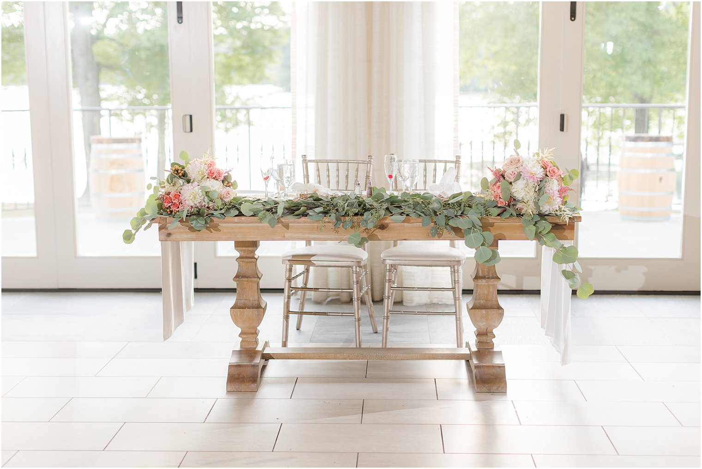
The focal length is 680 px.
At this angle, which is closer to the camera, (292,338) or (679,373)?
(679,373)

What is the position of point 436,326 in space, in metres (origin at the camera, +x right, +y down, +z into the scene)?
(0.44, 0.48, 3.53)

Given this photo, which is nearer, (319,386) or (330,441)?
(330,441)

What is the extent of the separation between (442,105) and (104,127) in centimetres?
205

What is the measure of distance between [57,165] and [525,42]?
2.91 meters

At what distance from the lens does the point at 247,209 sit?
251 centimetres

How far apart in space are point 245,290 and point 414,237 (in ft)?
2.42

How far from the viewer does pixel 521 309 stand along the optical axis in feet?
12.5

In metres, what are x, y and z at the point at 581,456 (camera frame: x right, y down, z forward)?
(0.73, 0.70, 2.14)

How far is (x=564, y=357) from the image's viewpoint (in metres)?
2.68

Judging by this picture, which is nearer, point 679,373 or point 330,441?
point 330,441

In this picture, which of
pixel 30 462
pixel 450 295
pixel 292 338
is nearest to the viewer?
pixel 30 462

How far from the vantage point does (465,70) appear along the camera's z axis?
13.2ft

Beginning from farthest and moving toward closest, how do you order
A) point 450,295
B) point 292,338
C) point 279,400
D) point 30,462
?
1. point 450,295
2. point 292,338
3. point 279,400
4. point 30,462

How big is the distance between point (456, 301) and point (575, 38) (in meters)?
1.90

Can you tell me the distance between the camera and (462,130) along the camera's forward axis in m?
4.11

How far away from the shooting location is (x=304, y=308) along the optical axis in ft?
12.2

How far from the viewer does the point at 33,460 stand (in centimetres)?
215

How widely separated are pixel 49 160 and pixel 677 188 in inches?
150

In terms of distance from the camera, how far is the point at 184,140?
4086 millimetres

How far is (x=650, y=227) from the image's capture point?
13.5 feet

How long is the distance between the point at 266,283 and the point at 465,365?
66.3 inches

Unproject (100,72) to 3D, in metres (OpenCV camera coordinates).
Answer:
(-1.51, -0.98, 4.09)
